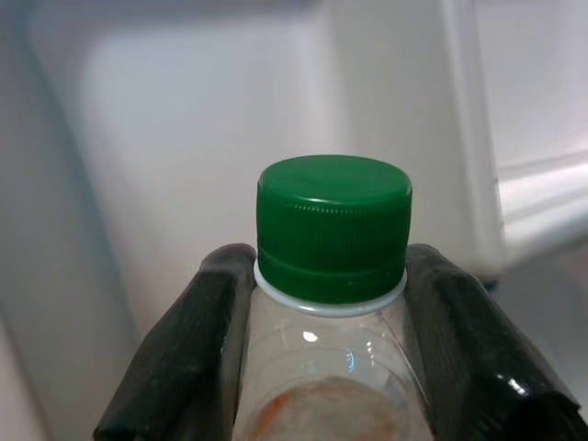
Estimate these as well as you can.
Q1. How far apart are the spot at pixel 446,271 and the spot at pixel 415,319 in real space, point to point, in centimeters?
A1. 1.2 cm.

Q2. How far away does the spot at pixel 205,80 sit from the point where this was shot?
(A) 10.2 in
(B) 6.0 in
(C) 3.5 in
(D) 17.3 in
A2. B

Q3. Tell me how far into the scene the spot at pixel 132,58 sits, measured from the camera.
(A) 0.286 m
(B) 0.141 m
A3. B

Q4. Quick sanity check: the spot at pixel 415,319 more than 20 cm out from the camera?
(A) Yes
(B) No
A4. B

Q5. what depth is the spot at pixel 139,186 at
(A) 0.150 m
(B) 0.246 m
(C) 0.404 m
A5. A

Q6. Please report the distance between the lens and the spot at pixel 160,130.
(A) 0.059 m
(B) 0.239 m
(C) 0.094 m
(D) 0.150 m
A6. D

